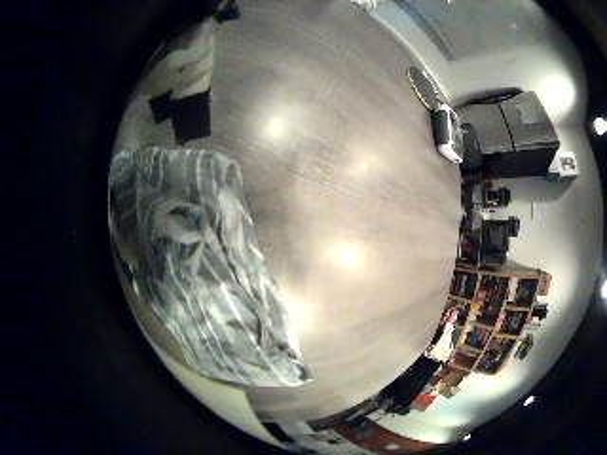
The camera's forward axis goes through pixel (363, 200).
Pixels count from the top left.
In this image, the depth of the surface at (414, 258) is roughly 24.9 cm.
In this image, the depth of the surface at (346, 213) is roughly 15.8 cm.
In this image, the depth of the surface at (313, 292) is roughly 12.6 cm.
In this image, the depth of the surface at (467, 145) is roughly 109.2 cm.
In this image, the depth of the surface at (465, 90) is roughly 114.9 cm.
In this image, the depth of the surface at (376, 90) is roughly 20.6 cm.
